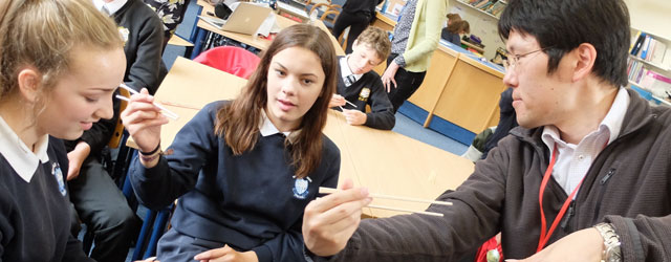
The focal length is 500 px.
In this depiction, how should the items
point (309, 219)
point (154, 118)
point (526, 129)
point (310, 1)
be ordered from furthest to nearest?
point (310, 1)
point (526, 129)
point (154, 118)
point (309, 219)

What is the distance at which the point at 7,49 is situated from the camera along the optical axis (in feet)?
2.99

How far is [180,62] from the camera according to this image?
8.70ft

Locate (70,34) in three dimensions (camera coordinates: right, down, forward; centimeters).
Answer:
(-51, -19, 97)

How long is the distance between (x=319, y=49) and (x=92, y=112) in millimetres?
802

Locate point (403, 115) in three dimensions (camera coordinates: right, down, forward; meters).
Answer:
(0.87, -0.20, 6.42)

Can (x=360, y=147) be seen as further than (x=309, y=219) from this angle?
Yes

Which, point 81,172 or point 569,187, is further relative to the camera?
point 81,172

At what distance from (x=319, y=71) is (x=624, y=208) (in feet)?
3.14

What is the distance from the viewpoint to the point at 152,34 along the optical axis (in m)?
2.42

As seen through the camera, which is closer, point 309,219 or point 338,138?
point 309,219

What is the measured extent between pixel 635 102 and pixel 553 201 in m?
0.34

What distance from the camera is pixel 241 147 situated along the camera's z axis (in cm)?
151

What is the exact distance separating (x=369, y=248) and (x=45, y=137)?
0.75 metres

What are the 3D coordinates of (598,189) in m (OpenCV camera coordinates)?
(0.67, 0.15, 1.27)

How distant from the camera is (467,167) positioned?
2.68m

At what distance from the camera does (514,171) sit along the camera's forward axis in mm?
1397

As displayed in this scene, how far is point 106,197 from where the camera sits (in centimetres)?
181

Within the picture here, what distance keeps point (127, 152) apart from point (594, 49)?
6.44 feet

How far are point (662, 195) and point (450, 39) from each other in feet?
19.1

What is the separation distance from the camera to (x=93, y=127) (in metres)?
2.01

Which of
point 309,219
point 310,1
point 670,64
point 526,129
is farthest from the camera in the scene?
point 310,1

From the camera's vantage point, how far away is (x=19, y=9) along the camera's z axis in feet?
3.03
